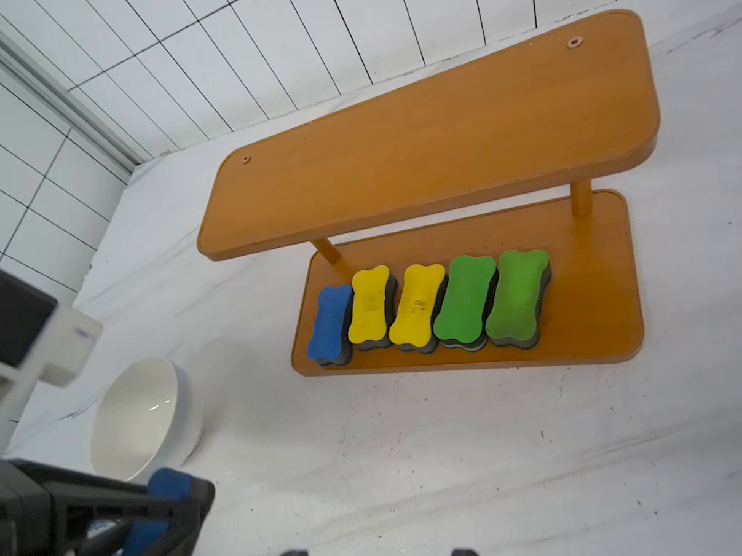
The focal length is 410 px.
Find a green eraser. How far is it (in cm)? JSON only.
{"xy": [513, 321], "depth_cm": 30.4}
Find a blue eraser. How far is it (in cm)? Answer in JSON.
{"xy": [329, 349], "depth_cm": 37.3}
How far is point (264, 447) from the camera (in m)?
0.397
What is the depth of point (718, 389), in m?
0.260
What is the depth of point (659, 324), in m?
0.288
